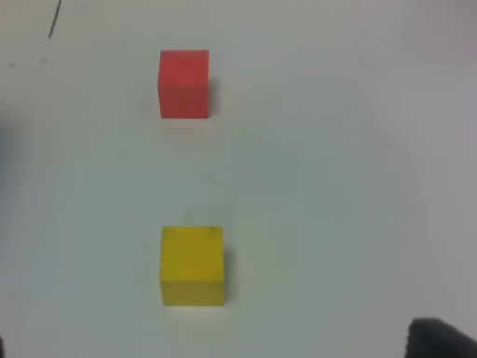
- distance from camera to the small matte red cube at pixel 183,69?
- about 455mm
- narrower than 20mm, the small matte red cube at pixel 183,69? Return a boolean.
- false
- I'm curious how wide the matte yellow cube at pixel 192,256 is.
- about 38mm
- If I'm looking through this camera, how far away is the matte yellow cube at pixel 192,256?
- about 356mm
